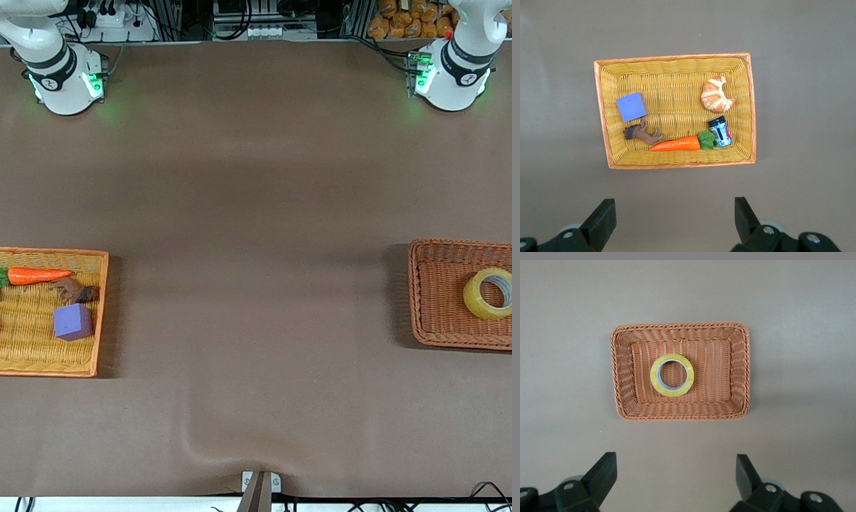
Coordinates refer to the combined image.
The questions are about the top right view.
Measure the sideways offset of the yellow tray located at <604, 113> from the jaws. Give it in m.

Estimate: 0.198 m left.

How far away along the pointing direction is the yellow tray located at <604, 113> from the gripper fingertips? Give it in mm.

The yellow tray located at <604, 113> is 355 mm ahead.

